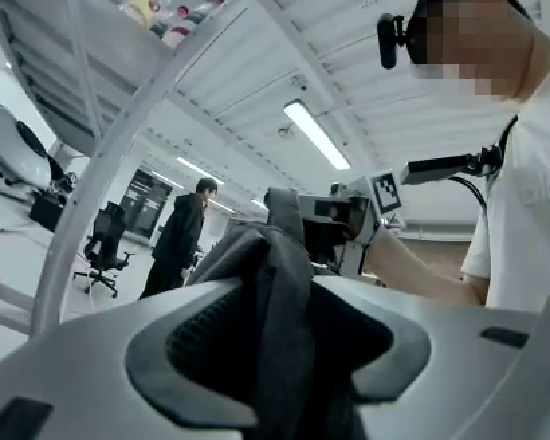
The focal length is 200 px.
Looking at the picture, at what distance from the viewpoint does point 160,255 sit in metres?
1.872

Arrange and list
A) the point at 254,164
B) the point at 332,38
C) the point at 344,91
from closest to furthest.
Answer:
the point at 332,38 → the point at 344,91 → the point at 254,164

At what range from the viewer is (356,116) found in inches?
85.40

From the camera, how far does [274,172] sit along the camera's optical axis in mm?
4430

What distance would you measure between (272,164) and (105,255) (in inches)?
134.58

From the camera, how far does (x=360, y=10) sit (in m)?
0.969

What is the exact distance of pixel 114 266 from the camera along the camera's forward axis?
2329 millimetres

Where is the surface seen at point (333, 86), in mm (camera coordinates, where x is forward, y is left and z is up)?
(1762, -614, 1371)

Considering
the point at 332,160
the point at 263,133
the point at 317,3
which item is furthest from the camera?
the point at 263,133

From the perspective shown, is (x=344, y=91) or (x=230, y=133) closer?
(x=344, y=91)

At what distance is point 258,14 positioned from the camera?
1067mm

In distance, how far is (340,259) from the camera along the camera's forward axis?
0.845ft

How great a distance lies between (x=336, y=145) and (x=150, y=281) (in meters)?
2.596

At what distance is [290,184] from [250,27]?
3703 millimetres

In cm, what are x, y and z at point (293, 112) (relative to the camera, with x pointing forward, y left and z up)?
(189.8, -18.9, 111.8)

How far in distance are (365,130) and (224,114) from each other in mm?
2170

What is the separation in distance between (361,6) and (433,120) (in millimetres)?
1523

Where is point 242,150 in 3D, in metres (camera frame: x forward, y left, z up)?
(3.733, 0.647, 1.331)

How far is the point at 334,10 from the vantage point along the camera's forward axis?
3.385ft

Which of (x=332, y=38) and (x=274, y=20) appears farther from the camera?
(x=332, y=38)

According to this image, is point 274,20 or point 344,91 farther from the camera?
point 344,91

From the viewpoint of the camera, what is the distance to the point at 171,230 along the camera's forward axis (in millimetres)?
1908

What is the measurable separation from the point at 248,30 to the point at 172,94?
5.788 feet
